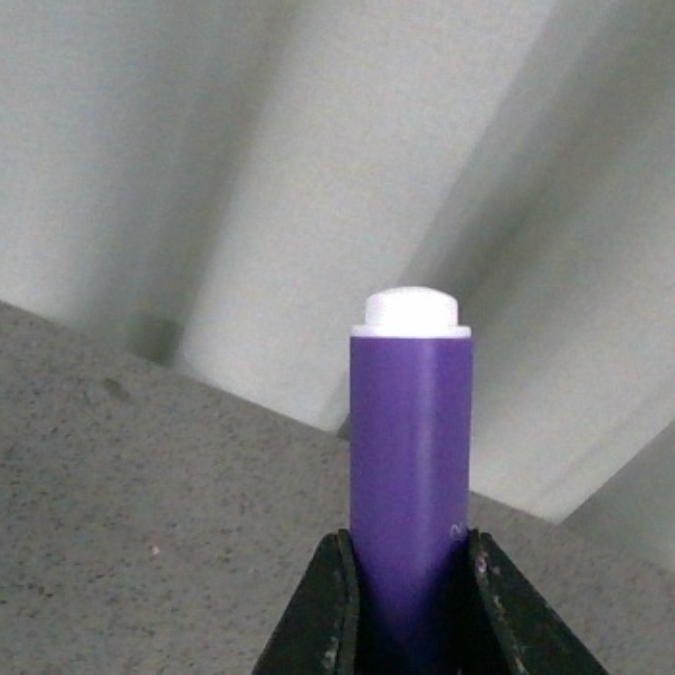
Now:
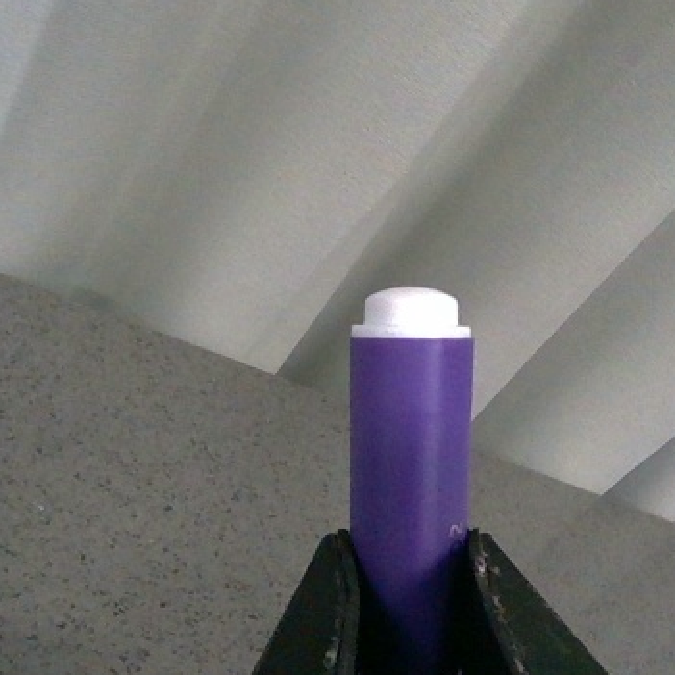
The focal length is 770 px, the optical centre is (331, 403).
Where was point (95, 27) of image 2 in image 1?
out of view
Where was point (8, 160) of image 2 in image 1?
[602, 459]
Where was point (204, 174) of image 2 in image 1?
out of view
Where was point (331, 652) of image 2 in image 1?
on the gripper
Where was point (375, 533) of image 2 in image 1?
on the gripper
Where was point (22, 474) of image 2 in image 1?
out of view
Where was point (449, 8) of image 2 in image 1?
out of view
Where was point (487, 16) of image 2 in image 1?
out of view
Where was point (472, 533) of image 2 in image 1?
on the gripper
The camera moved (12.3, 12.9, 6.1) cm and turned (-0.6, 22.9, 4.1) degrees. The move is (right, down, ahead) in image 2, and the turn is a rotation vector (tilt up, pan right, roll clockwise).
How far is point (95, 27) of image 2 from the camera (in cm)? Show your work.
In image 1: out of view, so can't triangulate
Depth ≈ 31.4 cm
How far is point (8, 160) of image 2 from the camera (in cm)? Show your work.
In image 1: (602, 459)
Lens distortion: small
With the camera's turn undone = (602, 459) rotated by (0.6, -22.9, -4.1) degrees = (287, 440)
Disparity in y = 440 − 160 = 280 px
Pixels from centre = 440 − 403 = 37 px
Depth = (focal length × move down − pixels from centre × move ahead) ÷ disparity = (770 × 12.9 − 37 × 6.1) ÷ 280 = (9933 − 225.7) ÷ 280 = 9707.3 ÷ 280 = 34.7 cm
